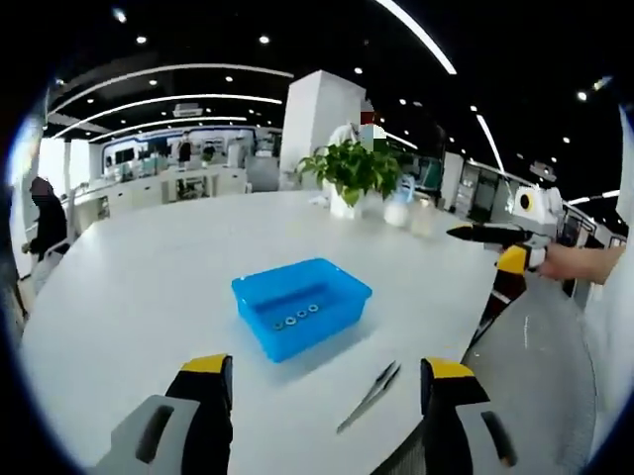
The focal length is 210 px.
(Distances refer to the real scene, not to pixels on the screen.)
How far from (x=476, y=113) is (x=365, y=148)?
343.0cm

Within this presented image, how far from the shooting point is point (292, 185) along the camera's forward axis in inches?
103.54

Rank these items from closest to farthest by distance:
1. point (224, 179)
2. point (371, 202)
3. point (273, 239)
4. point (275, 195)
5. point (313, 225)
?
point (273, 239)
point (313, 225)
point (275, 195)
point (371, 202)
point (224, 179)

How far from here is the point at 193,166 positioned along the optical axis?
10.584ft

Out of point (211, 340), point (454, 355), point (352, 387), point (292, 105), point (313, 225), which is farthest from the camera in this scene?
point (292, 105)

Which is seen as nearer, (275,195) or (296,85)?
(275,195)

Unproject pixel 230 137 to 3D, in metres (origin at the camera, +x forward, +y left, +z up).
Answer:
(4.061, 2.379, 2.925)

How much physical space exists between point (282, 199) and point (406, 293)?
816 millimetres

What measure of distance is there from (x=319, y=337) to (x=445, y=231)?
0.93 meters

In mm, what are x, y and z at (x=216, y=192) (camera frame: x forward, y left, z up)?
(2372, 1468, 853)

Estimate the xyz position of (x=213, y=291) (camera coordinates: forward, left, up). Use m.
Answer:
(0.321, 0.199, -0.059)

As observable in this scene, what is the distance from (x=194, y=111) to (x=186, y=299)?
5.29 meters

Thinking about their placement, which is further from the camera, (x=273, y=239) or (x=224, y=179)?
(x=224, y=179)

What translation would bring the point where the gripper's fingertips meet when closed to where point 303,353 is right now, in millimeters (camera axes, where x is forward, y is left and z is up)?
(130, 35, -65)

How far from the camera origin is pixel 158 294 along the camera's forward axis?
10.93 inches

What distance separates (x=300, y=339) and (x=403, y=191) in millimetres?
721

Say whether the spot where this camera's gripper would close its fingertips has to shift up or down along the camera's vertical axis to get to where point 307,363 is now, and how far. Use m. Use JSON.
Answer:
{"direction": "down", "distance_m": 0.072}

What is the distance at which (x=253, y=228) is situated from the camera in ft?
1.98

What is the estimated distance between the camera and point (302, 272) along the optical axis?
0.35 m

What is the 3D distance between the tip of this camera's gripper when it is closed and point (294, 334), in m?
0.12

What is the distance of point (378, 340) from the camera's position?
28.0cm

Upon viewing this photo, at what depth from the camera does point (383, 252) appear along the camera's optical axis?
0.57 m

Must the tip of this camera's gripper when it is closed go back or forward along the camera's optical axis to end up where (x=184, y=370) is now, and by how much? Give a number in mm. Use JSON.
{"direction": "back", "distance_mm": 43}

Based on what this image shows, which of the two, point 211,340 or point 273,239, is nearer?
point 211,340

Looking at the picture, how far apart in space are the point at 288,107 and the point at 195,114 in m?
2.57

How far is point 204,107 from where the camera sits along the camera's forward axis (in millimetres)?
3257

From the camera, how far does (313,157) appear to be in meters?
0.75
